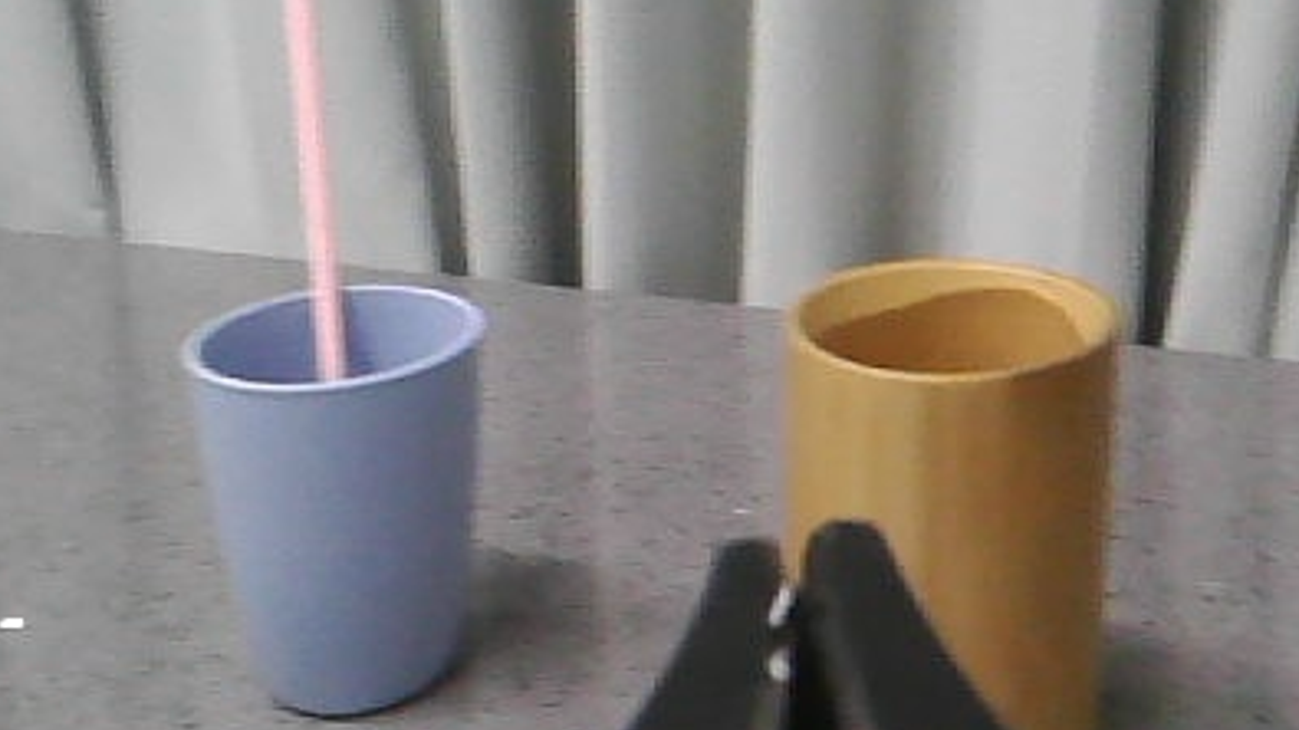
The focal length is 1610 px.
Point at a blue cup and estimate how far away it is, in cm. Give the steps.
Pixel: (343, 481)
Endpoints: (218, 525), (473, 474)
Size in the image = √((473 − 218)² + (525 − 474)²) = 260 px
Real size ≈ 6.8 cm
Depth = focal length × real size / size in the image = 1610 × 6.8 / 260 = 42.1 cm
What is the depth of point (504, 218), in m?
0.811
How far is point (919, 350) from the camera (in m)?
0.423
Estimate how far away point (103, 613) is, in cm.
50.8
